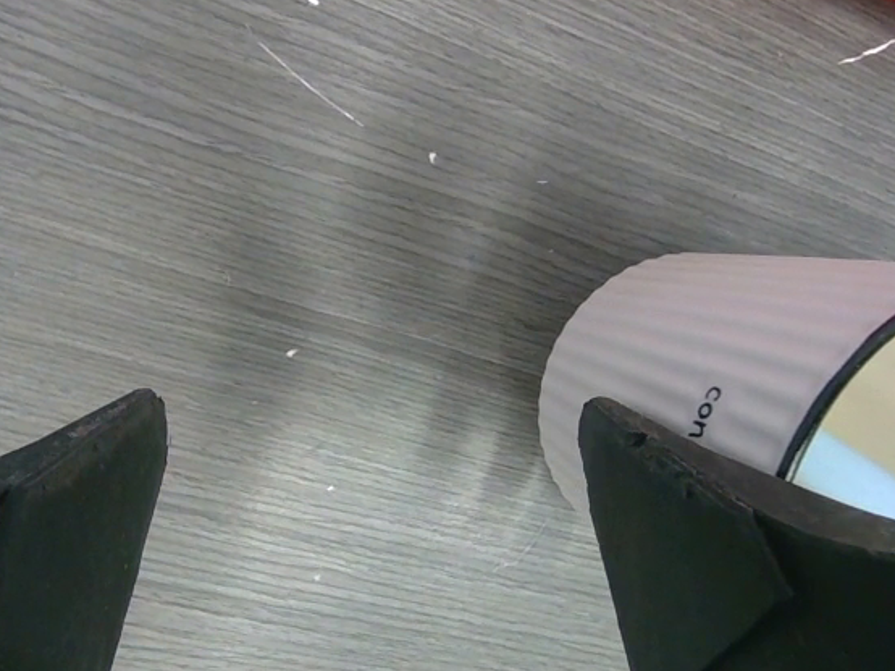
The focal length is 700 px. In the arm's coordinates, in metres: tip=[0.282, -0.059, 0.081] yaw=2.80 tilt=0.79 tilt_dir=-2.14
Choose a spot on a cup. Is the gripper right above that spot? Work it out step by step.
Cup: at (769, 374)
Spot straight below the gripper: (325, 362)
Gap right in the image ≈ 0.061 m
Gap up in the image ≈ 0.012 m
Image right, in the arm's axes = (cos(yaw), sin(yaw)) = (cos(2.80), sin(2.80)) = (-0.942, 0.335)
Image up, in the arm's axes = (-sin(yaw), cos(yaw)) = (-0.335, -0.942)
Move = gap right × image right + gap up × image up = 0.061 × (-0.942, 0.335) + 0.012 × (-0.335, -0.942) = (-0.061, 0.009) m
Goal = tip + move = (0.282, -0.059) + (-0.061, 0.009) = (0.221, -0.050) m
Distance to move = √((-0.061)² + 0.009²) = 0.062 m
Lined up (within 0.02 m)? 0.062 ≥ 0.02, so no
